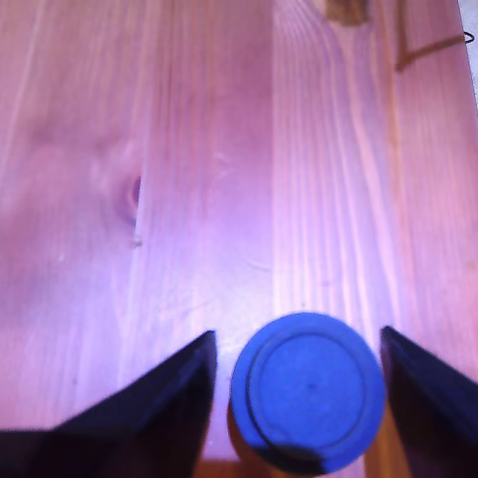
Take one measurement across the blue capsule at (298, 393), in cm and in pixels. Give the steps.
Actual span ≈ 3.6 cm
Opposite edges: (229, 388), (384, 400)
Span in the image = √((384 − 229)² + (400 − 388)²) = 155 px
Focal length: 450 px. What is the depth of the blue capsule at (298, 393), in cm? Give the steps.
Distance from the camera = focal length × actual span ÷ span in the image = 450 × 3.6 ÷ 155 = 10.5 cm
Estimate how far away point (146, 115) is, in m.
0.17
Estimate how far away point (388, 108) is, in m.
0.18
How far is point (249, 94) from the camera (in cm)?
17.8
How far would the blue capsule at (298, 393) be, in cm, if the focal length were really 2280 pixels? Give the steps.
Distance from the camera = focal length × actual span ÷ span in the image = 2280 × 3.6 ÷ 155 = 53.0 cm
